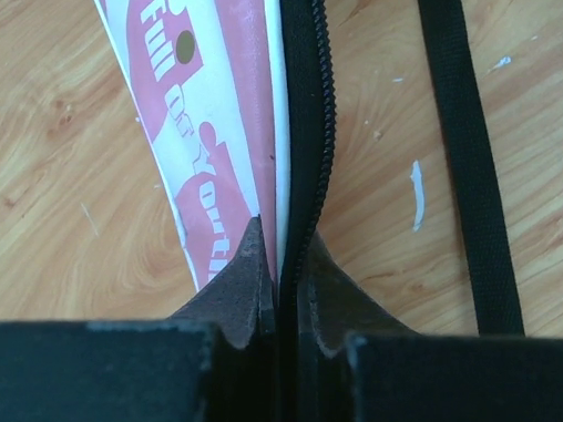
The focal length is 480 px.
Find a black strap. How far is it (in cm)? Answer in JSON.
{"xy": [460, 142], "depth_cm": 22.0}
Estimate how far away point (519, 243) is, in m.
0.216
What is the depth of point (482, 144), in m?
0.217
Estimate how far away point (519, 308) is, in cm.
21.7
